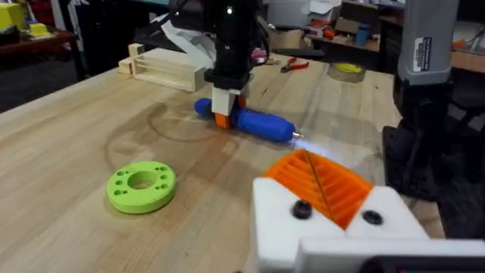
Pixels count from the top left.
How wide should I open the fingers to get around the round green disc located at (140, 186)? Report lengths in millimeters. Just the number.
87
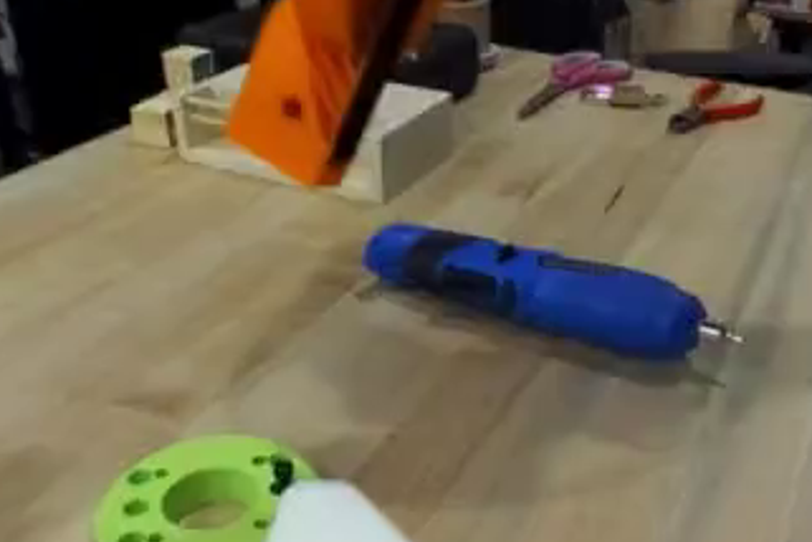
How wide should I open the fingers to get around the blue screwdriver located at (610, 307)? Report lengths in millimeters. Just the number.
42
